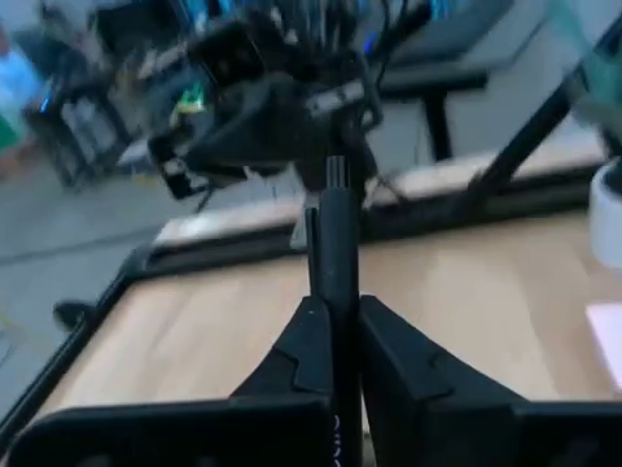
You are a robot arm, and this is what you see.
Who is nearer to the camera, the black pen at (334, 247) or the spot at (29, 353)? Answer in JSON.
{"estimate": "black pen at (334, 247)"}
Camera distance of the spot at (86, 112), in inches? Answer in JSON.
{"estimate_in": 150.8}
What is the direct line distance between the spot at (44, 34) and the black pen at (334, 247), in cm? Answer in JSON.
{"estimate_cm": 443.1}
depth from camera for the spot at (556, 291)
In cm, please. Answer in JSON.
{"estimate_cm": 37.7}
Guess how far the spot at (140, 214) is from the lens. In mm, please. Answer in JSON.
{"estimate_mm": 3101}
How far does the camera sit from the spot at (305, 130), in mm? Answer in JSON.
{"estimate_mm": 278}
